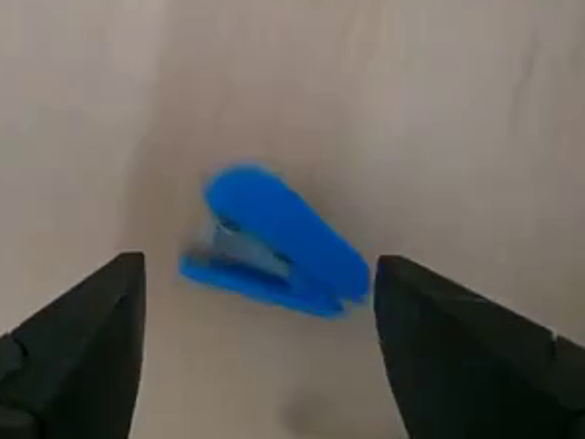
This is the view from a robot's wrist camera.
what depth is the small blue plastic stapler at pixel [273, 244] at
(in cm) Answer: 13.4 cm.
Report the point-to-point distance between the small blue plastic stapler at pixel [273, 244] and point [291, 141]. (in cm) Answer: 2.8 cm.
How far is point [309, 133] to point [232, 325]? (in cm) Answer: 4.8 cm.
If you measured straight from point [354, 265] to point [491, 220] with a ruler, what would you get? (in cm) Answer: 4.0 cm.
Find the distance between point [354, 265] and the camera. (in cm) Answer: 13.9 cm.
